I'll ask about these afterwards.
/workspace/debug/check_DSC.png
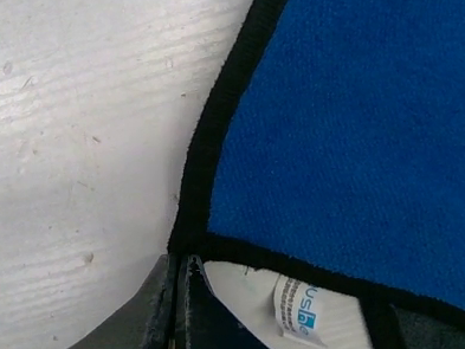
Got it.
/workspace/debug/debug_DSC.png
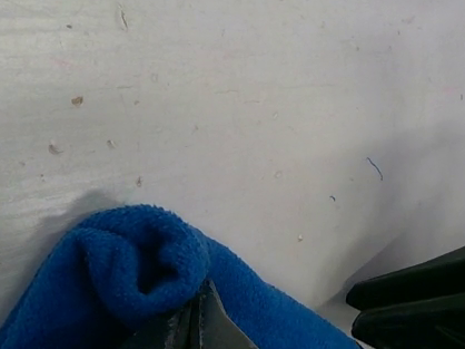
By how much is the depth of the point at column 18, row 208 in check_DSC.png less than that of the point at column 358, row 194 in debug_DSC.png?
3.6 inches
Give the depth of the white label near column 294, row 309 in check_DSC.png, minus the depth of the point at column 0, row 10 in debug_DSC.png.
2.1 inches
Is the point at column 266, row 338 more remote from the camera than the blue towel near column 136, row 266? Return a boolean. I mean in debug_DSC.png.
True
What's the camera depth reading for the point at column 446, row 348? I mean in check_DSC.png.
6.6 inches
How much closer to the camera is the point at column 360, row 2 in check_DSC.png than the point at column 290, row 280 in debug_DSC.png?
2.2 inches
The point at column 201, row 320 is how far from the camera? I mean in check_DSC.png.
3.5 inches
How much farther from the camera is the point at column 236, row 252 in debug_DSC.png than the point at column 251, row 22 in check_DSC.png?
1.1 inches
